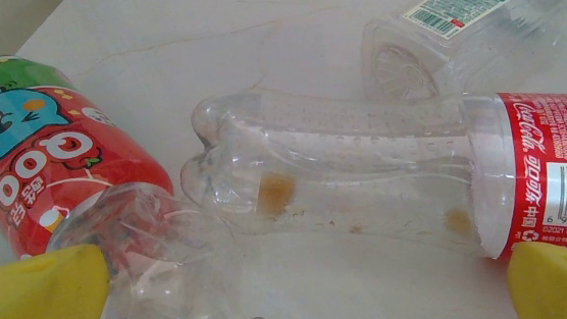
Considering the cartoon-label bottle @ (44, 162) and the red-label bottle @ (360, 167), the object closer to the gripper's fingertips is the red-label bottle.
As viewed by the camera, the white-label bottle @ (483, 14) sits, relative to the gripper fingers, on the right.
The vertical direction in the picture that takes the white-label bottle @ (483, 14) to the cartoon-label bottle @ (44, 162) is down.
